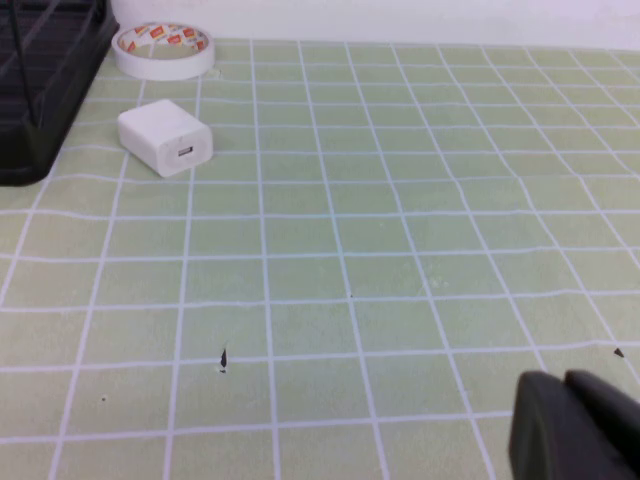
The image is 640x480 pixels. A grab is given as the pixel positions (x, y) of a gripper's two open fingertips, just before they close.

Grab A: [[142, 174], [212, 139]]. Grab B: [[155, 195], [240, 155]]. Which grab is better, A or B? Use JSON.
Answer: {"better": "A", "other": "misses"}

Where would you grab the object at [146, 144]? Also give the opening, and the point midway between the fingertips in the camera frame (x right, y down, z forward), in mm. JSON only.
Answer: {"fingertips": [[123, 168], [213, 135]], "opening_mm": 75, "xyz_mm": [-106, -74, 440]}

